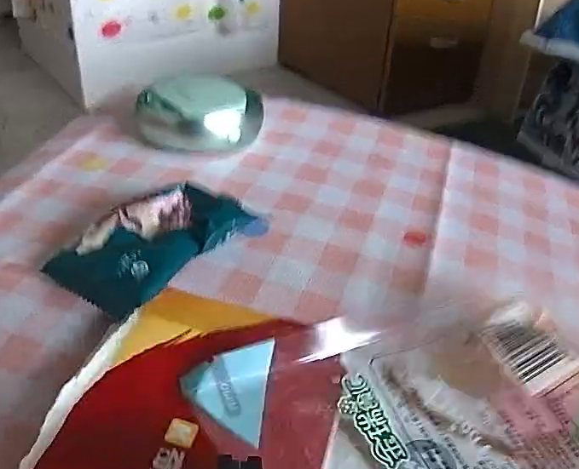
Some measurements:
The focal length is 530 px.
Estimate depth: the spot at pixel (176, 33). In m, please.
1.33 metres
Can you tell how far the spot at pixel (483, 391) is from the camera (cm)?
15 centimetres
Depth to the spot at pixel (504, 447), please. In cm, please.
14 centimetres
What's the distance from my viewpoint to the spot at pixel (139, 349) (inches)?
6 inches
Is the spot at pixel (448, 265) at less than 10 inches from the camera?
yes
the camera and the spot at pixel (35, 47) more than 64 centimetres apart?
yes
